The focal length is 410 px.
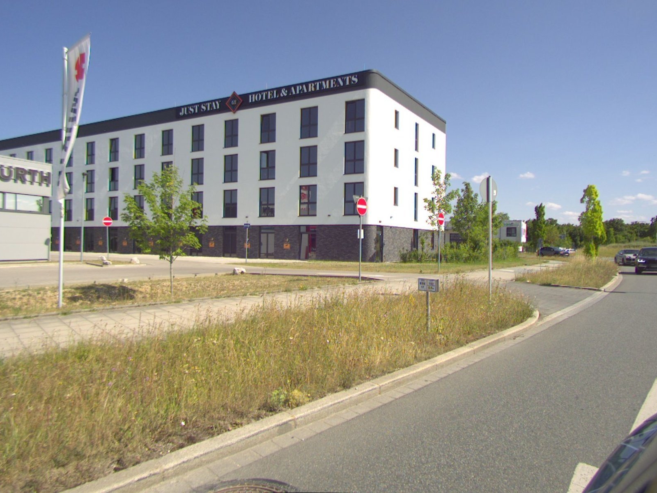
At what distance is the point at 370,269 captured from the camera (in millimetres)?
21379

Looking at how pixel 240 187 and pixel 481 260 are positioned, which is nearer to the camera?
pixel 481 260

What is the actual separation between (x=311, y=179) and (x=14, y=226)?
21212 millimetres

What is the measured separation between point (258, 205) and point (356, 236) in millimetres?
9667

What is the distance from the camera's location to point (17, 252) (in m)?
25.8

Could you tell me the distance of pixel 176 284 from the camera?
53.9 ft

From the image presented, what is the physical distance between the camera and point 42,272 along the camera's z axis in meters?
19.7

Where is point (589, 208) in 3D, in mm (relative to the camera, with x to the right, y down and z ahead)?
(19473, -2782, 31554)

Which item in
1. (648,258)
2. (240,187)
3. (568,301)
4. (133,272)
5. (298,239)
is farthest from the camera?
(240,187)

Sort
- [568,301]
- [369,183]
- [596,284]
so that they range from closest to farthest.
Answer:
[568,301]
[596,284]
[369,183]

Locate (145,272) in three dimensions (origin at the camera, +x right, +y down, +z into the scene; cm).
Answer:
(-969, 133, 2104)

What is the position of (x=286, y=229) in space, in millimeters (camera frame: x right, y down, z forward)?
(-3641, -1453, 34804)

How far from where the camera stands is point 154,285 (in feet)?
52.8

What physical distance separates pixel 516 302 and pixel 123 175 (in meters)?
44.4

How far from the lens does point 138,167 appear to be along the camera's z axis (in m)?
42.4

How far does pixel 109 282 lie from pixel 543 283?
16.8m

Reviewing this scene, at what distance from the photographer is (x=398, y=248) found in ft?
116

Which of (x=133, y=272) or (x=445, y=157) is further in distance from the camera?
(x=445, y=157)

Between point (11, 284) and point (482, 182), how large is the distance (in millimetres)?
16951

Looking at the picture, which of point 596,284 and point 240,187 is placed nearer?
point 596,284

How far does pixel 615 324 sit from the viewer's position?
7951 millimetres

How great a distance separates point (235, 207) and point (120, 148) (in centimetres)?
1670

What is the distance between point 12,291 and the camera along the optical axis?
43.6 ft
